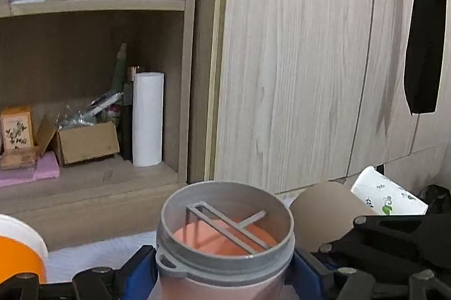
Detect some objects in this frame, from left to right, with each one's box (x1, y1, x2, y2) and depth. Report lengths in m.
1. brown cardboard box: [53, 122, 120, 165]; 0.606 m
2. white paper roll: [132, 72, 164, 167]; 0.596 m
3. white paper cup: [351, 167, 428, 215]; 0.323 m

